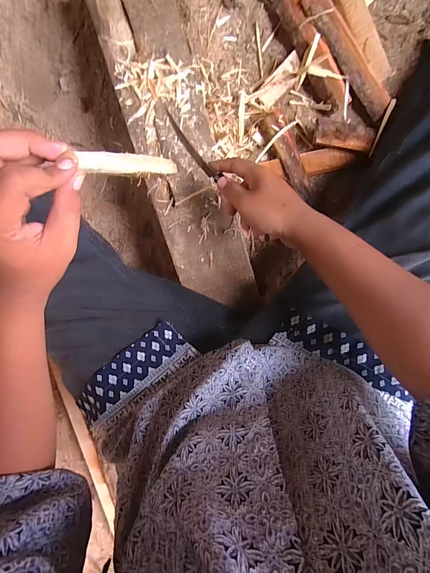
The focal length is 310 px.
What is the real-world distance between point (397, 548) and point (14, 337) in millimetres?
312

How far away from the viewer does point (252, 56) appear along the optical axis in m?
0.54

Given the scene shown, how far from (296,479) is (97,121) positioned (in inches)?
25.51

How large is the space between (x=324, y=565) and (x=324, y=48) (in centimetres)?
65.7

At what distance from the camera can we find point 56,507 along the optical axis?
0.854 feet

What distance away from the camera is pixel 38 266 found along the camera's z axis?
0.791ft

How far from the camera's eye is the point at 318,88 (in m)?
0.53

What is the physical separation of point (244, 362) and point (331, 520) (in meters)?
0.16

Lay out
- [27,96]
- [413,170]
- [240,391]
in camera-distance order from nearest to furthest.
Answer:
[240,391], [413,170], [27,96]

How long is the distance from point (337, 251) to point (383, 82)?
1.452 feet

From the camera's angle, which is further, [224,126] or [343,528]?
[224,126]

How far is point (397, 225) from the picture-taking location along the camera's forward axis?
0.41 meters

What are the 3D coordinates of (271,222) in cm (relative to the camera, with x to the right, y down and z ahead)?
(6.3, -7.1, 33.8)

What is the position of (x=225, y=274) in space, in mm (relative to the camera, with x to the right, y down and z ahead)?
(17, -19, 492)

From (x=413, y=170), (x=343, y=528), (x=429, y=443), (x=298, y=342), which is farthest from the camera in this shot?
(x=413, y=170)

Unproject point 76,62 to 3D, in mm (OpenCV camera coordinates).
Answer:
(-251, -406, 553)

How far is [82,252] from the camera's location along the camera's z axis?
1.575ft

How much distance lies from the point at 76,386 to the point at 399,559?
39.7 cm

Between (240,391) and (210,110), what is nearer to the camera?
(240,391)

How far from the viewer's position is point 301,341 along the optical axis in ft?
1.30

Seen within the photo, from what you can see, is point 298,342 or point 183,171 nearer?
point 298,342

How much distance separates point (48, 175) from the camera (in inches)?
8.42

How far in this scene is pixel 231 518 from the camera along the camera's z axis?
22.1 centimetres
